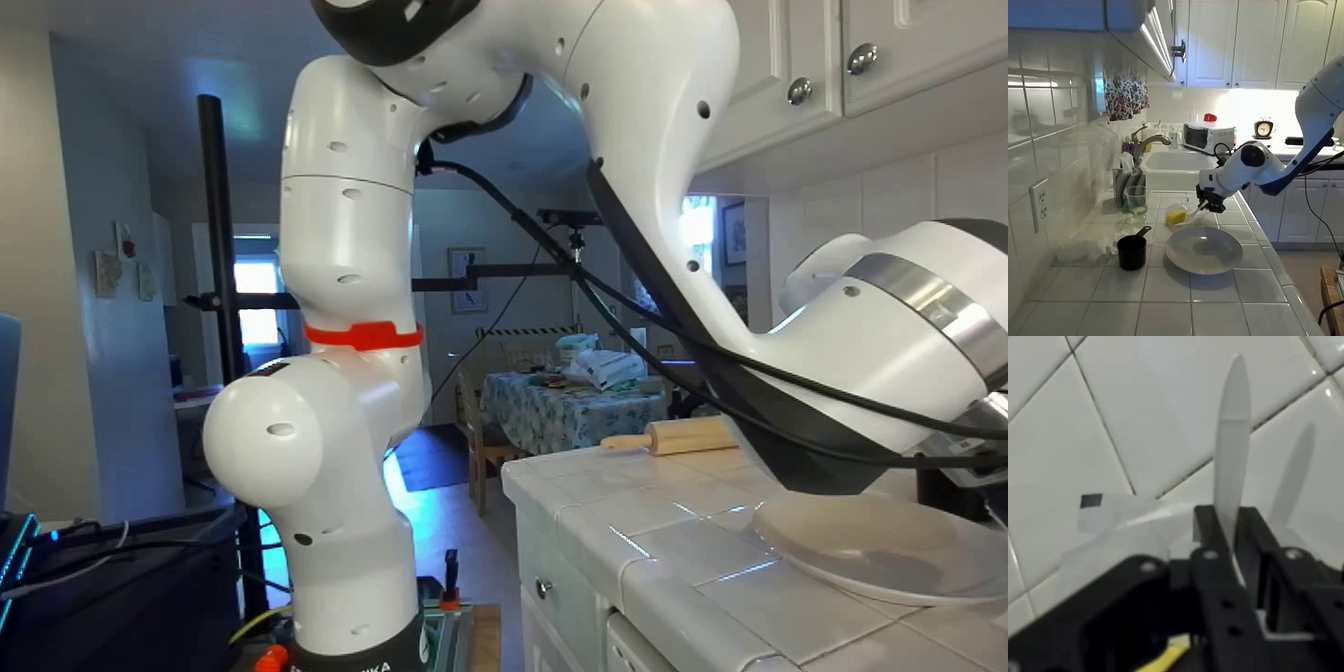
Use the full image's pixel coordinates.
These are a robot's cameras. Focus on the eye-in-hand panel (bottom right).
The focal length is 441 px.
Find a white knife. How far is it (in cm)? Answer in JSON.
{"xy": [1234, 428], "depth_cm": 16.2}
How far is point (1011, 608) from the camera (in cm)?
30.6
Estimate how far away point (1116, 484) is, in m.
0.253
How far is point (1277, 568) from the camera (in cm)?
12.3
